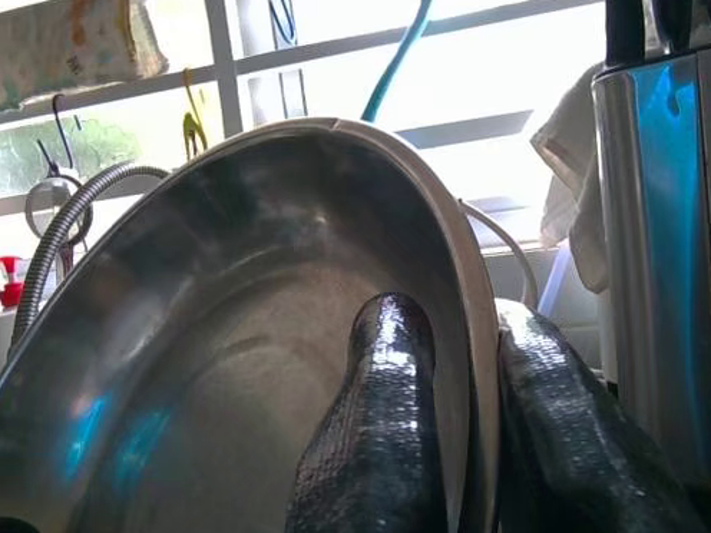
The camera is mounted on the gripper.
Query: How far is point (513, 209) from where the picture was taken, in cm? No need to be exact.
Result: About 58 cm.
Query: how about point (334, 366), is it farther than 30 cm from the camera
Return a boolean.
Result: False
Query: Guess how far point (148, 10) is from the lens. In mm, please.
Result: About 662 mm.
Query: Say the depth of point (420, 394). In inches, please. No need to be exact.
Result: About 3 in.
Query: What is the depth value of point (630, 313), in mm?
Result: About 312 mm.
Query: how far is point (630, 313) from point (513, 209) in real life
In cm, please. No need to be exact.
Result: About 28 cm.
